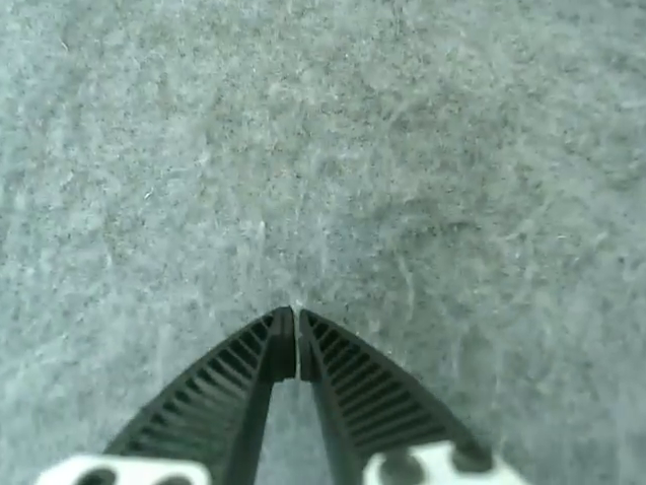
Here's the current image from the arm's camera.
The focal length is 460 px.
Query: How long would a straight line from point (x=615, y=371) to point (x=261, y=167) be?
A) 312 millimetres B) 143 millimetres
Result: B)
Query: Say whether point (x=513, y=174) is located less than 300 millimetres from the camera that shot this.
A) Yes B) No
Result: A)
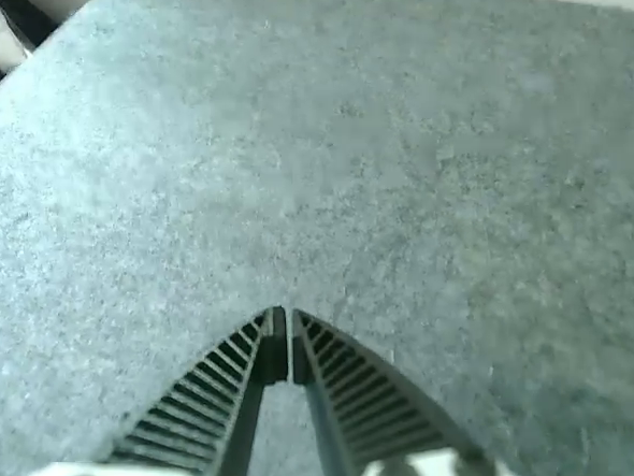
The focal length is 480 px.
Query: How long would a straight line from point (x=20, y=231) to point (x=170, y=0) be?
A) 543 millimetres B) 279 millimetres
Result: B)
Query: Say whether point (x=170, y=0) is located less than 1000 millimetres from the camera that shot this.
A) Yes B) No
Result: A)
